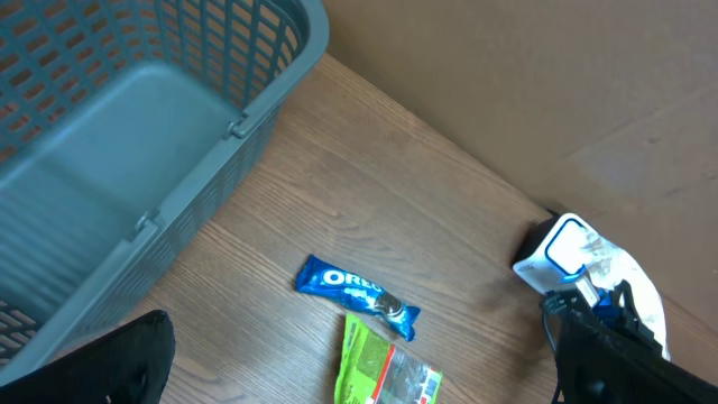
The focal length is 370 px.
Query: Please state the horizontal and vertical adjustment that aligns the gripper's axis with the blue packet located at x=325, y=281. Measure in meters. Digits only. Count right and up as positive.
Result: [-0.050, -0.253]
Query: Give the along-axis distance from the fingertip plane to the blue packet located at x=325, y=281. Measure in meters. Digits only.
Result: 0.344
